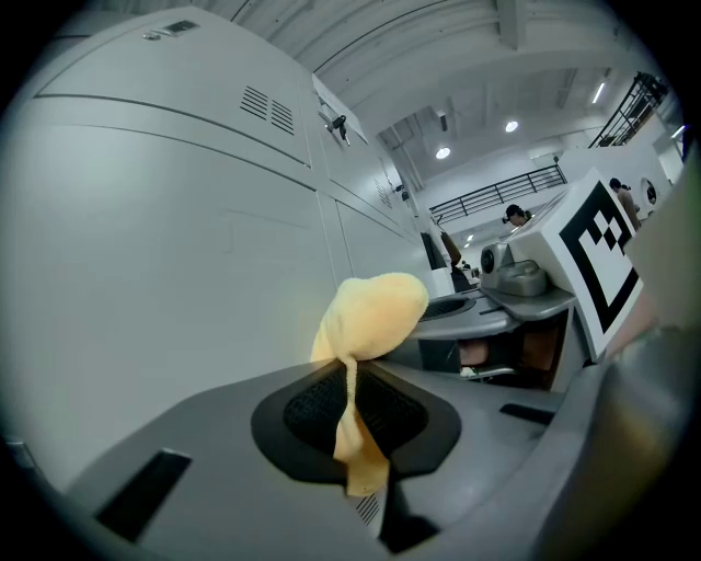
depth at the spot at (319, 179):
0.168 metres.
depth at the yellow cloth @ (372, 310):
0.095 metres.
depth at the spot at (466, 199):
5.288 metres.
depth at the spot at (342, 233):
0.176 metres.
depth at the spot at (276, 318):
0.094 metres.
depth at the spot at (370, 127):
1.267 metres.
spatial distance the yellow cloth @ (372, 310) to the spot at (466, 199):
7.446 metres.
